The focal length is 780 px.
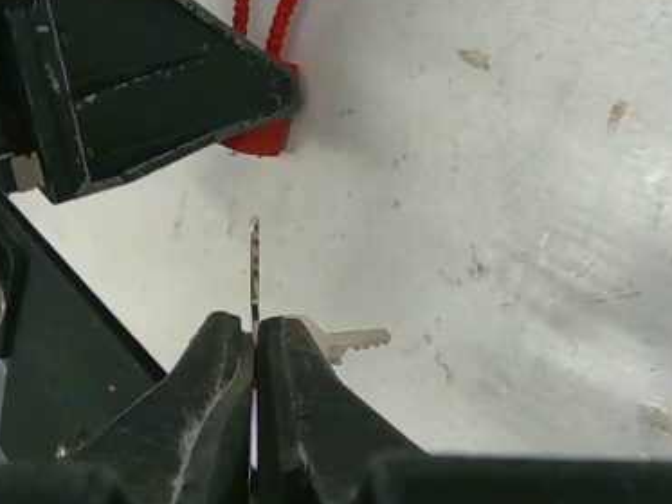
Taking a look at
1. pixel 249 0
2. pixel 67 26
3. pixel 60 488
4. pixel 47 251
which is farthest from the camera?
pixel 47 251

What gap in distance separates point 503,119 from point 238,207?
0.114 m

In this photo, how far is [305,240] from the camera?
255mm

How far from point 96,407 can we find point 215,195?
0.459 ft

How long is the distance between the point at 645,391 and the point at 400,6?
12.0cm

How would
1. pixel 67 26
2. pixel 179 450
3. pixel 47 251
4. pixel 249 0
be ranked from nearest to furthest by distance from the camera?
pixel 179 450 → pixel 67 26 → pixel 249 0 → pixel 47 251

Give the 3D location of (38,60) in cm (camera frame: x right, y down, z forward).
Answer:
(-7.0, -4.5, 17.7)

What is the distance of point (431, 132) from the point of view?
0.707ft

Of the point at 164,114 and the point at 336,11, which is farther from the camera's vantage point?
the point at 336,11

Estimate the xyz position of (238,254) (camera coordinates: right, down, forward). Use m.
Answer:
(-0.036, 0.001, 0.282)

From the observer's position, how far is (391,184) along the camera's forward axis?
0.744ft

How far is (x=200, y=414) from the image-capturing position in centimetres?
9.3

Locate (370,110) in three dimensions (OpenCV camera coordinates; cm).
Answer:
(1.0, -4.2, 23.2)

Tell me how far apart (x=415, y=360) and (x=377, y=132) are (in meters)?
0.067

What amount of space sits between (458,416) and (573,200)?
0.215ft

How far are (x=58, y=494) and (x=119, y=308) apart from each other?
0.324 metres

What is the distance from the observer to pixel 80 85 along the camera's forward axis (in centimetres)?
19.9

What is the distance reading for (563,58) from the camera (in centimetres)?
18.6

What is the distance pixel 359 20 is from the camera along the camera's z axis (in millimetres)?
233

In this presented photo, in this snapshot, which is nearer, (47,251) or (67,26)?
(67,26)

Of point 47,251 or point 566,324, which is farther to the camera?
point 47,251

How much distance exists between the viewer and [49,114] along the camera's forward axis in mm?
183

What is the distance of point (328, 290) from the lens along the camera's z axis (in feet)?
0.810
